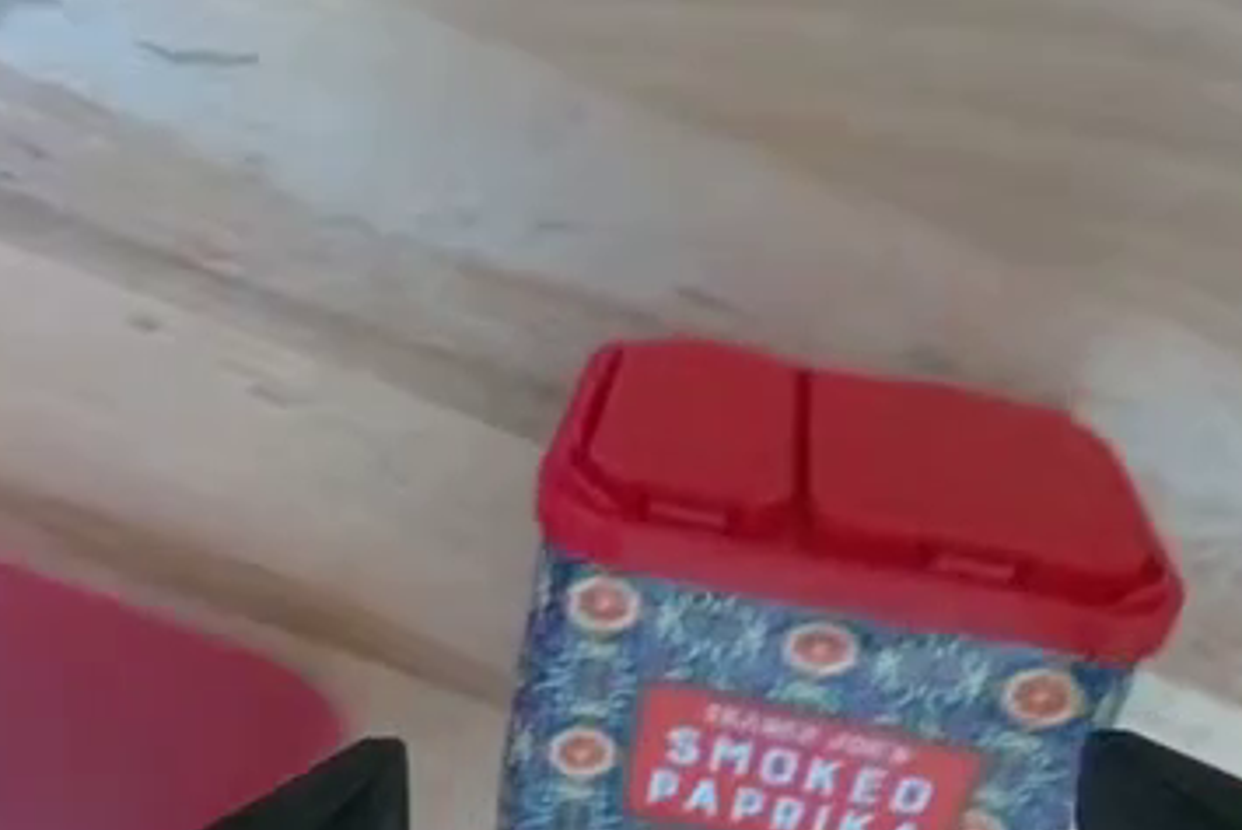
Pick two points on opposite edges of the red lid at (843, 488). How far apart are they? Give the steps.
Real size ≈ 6.4 cm
Opposite edges: (561, 433), (1162, 552)
Size in the image = √((1162 - 561)² + (552 - 433)²) = 613 px
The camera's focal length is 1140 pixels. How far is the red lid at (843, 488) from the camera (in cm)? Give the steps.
Depth = focal length · real size / size in the image = 1140 · 6.4 / 613 = 11.9 cm
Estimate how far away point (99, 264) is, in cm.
14.9
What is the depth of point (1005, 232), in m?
0.14
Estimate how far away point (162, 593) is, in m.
0.18
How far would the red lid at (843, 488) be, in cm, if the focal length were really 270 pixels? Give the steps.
Depth = focal length · real size / size in the image = 270 · 6.4 / 613 = 2.8 cm
